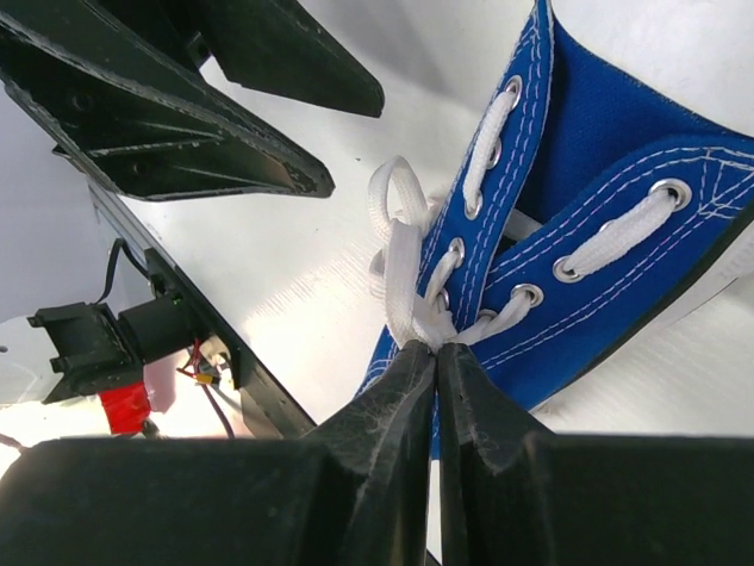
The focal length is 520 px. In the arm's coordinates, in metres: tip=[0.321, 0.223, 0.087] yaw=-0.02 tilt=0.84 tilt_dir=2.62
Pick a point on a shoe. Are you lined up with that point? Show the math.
Shoe: at (674, 119)
Where the gripper would land if lowered straight down: (471, 326)
Gap right in the picture ≈ 0.039 m
Gap up in the picture ≈ 0.065 m
Picture right, in the arm's axes = (cos(yaw), sin(yaw)) = (cos(-0.02), sin(-0.02)) = (1.000, -0.020)
Picture up, in the arm's axes = (-sin(yaw), cos(yaw)) = (0.020, 1.000)
Move = gap right × picture right + gap up × picture up = 0.039 × (1.000, -0.020) + 0.065 × (0.020, 1.000) = (0.040, 0.064) m
Target = tip + move = (0.321, 0.223) + (0.040, 0.064) = (0.361, 0.287) m
Length of the move = √(0.040² + 0.064²) = 0.075 m
Lined up (within 0.02 m)? 0.075 ≥ 0.02, so no
